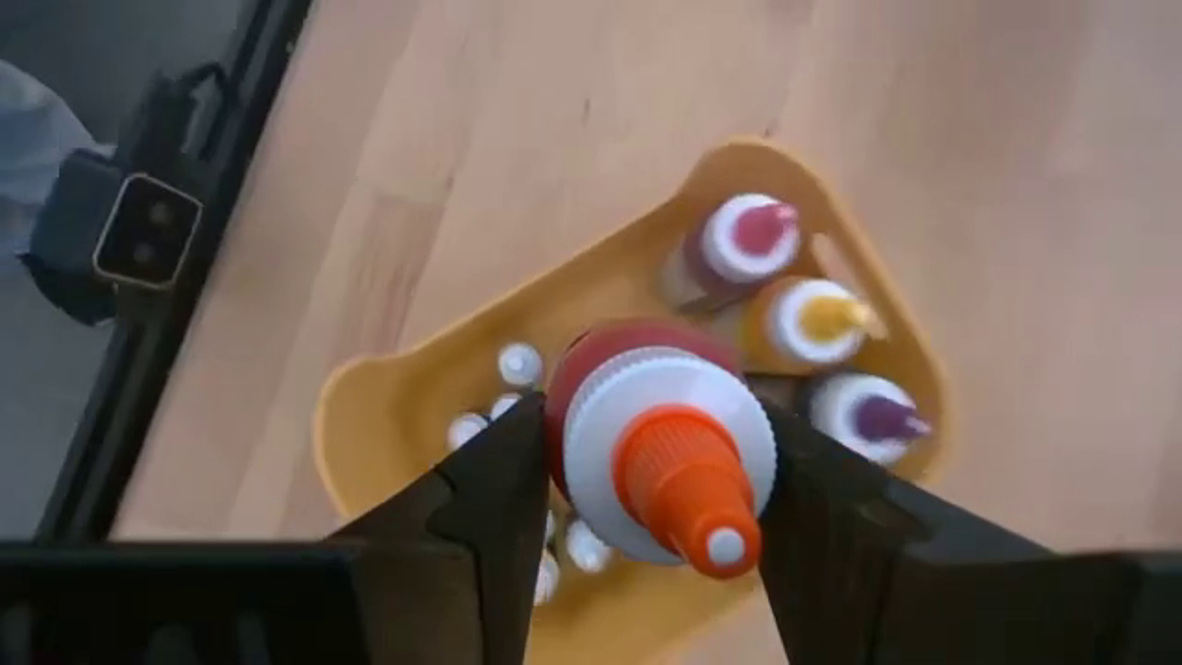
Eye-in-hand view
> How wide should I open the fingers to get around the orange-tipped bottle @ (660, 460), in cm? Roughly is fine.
3 cm.
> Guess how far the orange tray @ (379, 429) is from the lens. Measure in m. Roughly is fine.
0.24 m.
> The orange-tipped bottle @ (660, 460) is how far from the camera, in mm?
69 mm.
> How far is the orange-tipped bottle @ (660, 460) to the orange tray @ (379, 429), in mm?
200 mm.
